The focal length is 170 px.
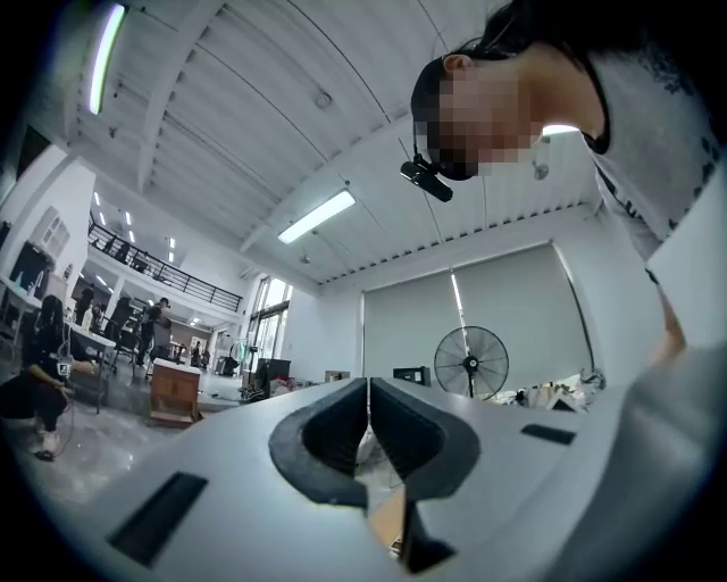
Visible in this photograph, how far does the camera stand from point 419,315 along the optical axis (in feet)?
8.979

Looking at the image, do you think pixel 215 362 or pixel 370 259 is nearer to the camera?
pixel 370 259

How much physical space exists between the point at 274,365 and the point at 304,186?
3.075m

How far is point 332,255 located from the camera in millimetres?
2959

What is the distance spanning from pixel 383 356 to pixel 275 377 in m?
2.107

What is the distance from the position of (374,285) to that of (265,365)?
267.3 cm

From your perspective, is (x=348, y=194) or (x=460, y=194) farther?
(x=460, y=194)

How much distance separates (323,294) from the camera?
3.894 metres

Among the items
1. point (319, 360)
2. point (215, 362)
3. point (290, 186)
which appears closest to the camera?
point (290, 186)

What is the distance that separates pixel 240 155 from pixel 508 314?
3.894 meters

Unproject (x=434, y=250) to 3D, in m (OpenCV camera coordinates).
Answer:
(1.119, -0.690, 2.635)

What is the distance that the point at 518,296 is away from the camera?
2005 millimetres

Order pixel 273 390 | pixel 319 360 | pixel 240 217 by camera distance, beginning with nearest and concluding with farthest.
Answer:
pixel 240 217 → pixel 273 390 → pixel 319 360

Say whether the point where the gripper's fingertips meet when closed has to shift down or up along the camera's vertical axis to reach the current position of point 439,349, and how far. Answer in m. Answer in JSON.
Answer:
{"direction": "down", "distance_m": 0.562}

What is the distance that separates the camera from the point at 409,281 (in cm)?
307.4

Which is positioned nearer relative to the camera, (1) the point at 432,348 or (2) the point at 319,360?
(1) the point at 432,348

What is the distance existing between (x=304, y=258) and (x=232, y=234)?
140.2 centimetres

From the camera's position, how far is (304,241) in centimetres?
263.3

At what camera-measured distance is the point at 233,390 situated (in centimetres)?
295.0

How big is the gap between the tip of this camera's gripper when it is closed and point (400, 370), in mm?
2066

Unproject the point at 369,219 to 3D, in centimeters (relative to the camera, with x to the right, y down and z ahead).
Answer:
(5.1, -100.3, 223.7)

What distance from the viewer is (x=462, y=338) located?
1682mm

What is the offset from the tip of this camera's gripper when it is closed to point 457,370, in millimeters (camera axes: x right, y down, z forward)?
(952, 761, 1474)

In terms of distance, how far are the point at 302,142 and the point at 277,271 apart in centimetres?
234.6

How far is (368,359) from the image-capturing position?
292.1cm

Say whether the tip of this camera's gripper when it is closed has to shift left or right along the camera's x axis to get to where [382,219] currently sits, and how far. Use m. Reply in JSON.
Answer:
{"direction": "right", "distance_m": 0.215}

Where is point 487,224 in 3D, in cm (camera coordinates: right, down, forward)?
(183.9, -103.3, 215.7)
